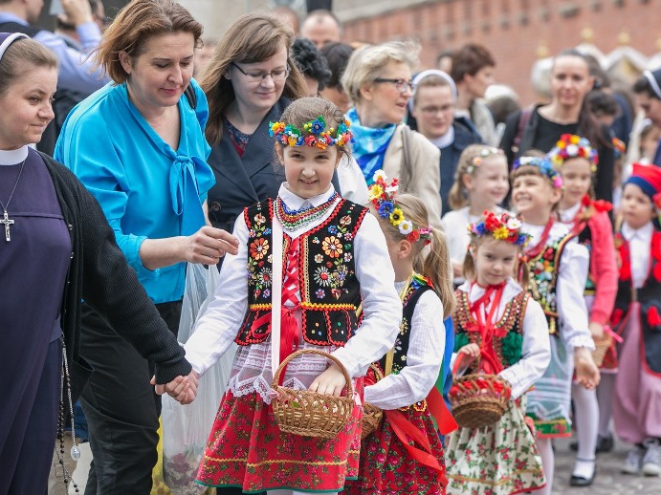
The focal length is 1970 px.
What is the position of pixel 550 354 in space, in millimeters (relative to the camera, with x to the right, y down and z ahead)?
(1081, 524, 9680)

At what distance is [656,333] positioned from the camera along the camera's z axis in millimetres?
12607

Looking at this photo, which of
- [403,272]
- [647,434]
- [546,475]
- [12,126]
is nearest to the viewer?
[12,126]

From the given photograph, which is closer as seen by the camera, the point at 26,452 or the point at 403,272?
the point at 26,452

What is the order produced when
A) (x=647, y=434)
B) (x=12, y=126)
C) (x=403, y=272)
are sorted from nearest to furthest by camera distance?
(x=12, y=126)
(x=403, y=272)
(x=647, y=434)

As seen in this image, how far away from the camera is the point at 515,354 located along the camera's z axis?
940cm

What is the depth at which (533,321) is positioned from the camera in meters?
9.39

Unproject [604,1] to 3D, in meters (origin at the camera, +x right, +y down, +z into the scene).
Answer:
(5.73, -5.16, 41.22)

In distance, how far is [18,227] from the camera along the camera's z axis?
601 centimetres

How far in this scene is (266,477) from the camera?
686cm

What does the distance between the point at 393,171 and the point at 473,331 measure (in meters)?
0.93

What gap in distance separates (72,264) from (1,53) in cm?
76

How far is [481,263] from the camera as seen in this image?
957 cm

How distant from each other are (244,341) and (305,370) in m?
0.30

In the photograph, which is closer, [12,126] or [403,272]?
[12,126]

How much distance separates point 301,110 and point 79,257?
44.2 inches

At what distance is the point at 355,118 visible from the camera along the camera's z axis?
10554 millimetres

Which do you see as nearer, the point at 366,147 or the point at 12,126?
the point at 12,126

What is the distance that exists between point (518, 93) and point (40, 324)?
40.0 meters

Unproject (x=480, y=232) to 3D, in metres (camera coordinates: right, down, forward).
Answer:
(0.73, -0.07, 9.53)

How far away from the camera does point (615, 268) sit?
459 inches

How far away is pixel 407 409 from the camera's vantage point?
8.04m

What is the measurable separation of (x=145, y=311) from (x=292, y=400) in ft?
1.94
